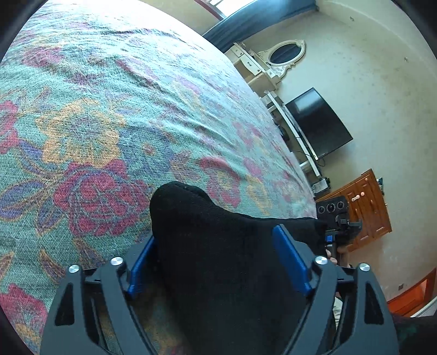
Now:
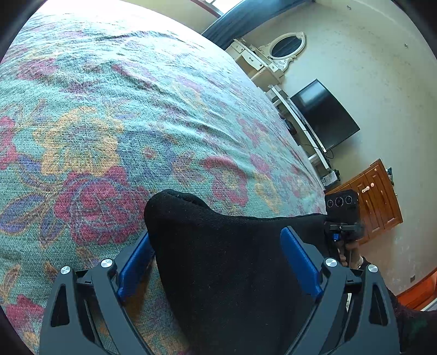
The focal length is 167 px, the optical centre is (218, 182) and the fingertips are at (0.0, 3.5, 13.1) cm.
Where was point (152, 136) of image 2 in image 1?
[152, 132]
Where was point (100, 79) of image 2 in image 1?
[104, 73]
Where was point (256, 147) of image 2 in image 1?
[250, 151]
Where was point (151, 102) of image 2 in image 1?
[151, 100]
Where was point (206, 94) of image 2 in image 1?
[204, 96]
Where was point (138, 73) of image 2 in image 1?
[140, 70]
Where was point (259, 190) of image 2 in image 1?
[251, 192]
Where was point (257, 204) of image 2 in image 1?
[248, 205]
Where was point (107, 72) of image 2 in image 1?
[111, 66]
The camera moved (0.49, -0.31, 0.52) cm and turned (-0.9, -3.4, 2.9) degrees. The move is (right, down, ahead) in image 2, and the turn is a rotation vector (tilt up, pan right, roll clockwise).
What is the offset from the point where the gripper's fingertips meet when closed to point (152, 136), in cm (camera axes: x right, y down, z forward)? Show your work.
Match in image 1: (152, 132)
Lens distortion: small
Corrected for the turn = (152, 132) rotated by (0.9, 3.4, -2.9) degrees = (160, 133)
Shift in x = 160 - 152 = 8 px, too small to triangulate
Estimated depth: about 14.2 cm
Right of the camera: about -6.1 cm
Down from the camera: about -4.3 cm
Offset = (right, down, depth) - fingertips = (-6.1, -4.3, 14.2) - (0.0, 3.5, 13.1) = (-6.1, -7.8, 1.1) cm
Would closing now pinch that exact spot? no
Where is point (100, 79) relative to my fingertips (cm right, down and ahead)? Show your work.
Match in image 1: (104, 73)
Lens distortion: too large to triangulate
Estimated depth: about 12.4 cm
Right of the camera: about -13.1 cm
Down from the camera: about -11.5 cm
Offset = (right, down, depth) - fingertips = (-13.1, -11.5, 12.4) - (0.0, 3.5, 13.1) = (-13.1, -15.0, -0.7) cm
Would closing now pinch that exact spot? no
